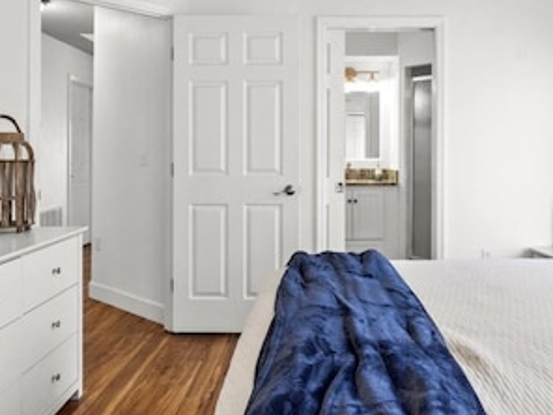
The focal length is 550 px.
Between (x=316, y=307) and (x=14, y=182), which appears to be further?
(x=14, y=182)

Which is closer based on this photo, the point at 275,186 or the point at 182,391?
the point at 182,391

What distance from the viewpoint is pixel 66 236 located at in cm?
266

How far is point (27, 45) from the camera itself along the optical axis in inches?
125

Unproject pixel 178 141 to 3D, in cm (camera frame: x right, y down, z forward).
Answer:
(-66, -47, 385)

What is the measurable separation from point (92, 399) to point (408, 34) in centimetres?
443

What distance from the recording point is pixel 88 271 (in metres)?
5.84

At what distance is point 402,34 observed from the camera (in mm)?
5574

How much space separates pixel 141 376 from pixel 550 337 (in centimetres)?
238

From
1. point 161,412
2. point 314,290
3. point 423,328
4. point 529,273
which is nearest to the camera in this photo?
point 423,328

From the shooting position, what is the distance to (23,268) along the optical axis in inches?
91.0

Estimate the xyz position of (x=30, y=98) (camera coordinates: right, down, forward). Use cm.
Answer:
(-136, -63, 322)

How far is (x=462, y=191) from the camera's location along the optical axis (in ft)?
12.7

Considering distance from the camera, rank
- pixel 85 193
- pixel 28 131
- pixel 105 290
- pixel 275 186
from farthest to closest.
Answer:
pixel 85 193
pixel 105 290
pixel 275 186
pixel 28 131

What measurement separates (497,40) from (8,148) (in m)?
3.21

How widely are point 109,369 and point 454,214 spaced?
8.11ft

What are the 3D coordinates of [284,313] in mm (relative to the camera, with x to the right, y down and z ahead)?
(30, 272, 1455)

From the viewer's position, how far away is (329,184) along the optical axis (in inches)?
154

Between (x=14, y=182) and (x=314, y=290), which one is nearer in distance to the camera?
(x=314, y=290)

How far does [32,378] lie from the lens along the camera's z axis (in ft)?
7.92

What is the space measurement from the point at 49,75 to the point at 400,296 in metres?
5.85

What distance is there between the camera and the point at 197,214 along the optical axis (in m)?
3.88

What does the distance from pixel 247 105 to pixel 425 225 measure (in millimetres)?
2652
